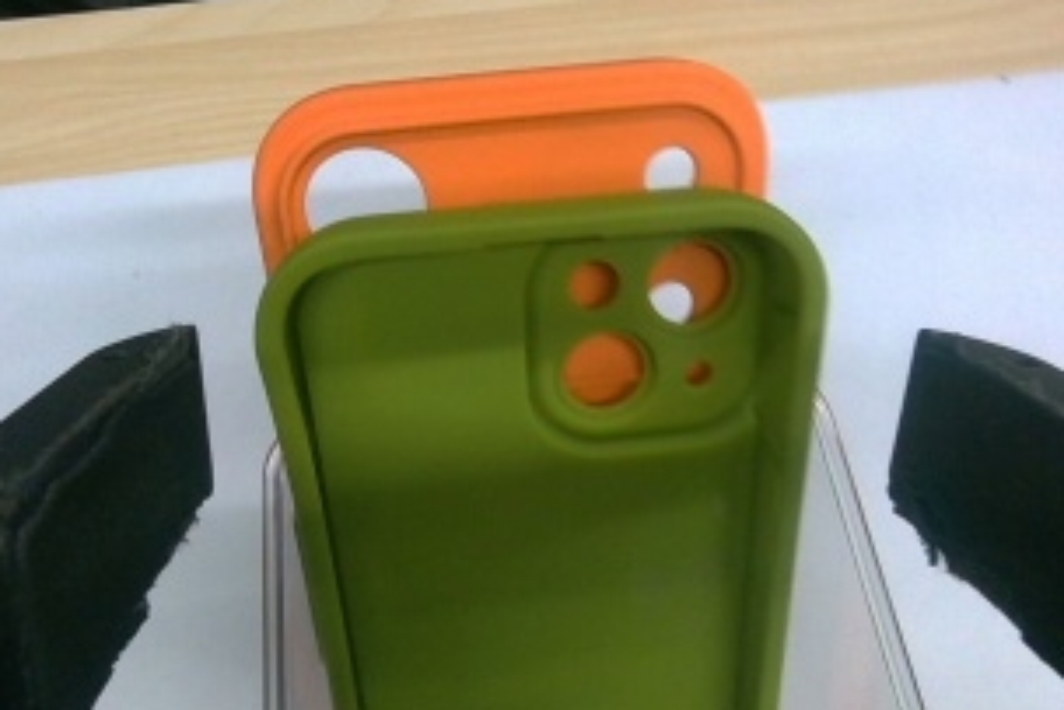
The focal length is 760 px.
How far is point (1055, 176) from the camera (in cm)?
24.1
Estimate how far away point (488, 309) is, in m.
0.107
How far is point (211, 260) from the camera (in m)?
0.236
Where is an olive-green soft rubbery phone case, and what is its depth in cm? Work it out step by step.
Position in the image: (540, 421)
Opposite edges: (288, 459), (803, 459)
Size in pixels = 803 - 288 = 515 px
True size ≈ 7.6 cm
Distance from the camera = focal length * true size / size in pixels = 760 * 7.6 / 515 = 11.2 cm
